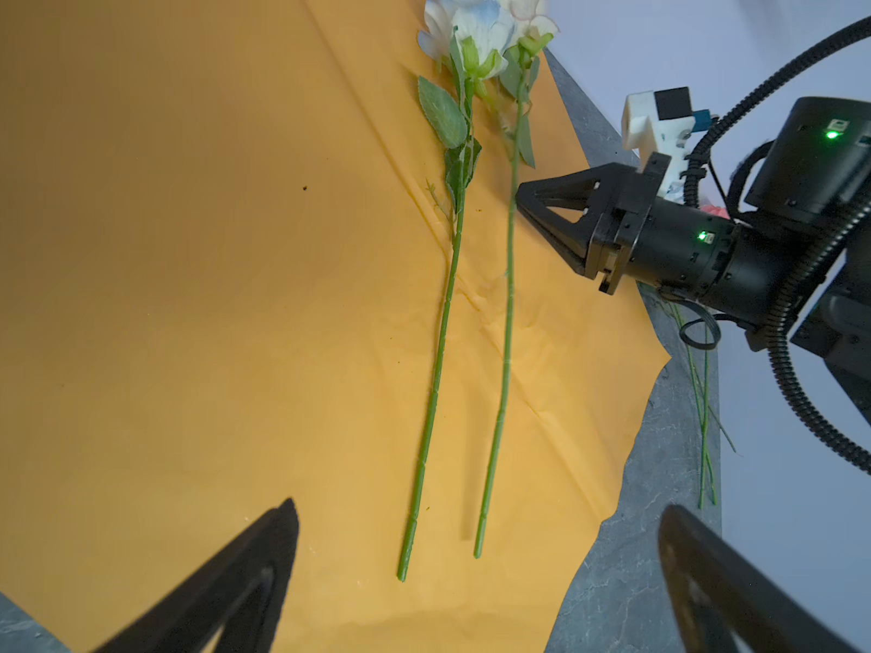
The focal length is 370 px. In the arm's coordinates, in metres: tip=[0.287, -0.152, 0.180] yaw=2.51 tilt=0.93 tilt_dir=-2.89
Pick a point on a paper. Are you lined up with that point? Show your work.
Paper: pixel (194, 243)
Going straight down, the gripper lands at: (283, 459)
Error right in the picture ≈ -0.055 m
Error up in the picture ≈ 0.112 m
Picture right, in the arm's axes = (cos(yaw), sin(yaw)) = (cos(2.51), sin(2.51)) = (-0.807, 0.590)
Picture up, in the arm's axes = (-sin(yaw), cos(yaw)) = (-0.590, -0.807)
Move = error right * picture right + error up * picture up = -0.055 * (-0.807, 0.590) + 0.112 * (-0.590, -0.807) = (-0.022, -0.123) m
Goal = tip + move = (0.287, -0.152) + (-0.022, -0.123) = (0.265, -0.275) m
Length of the move = sqrt((-0.022)^2 + (-0.123)^2) = 0.125 m
Lined up (within 0.02 m)? 0.125 >= 0.02, so no
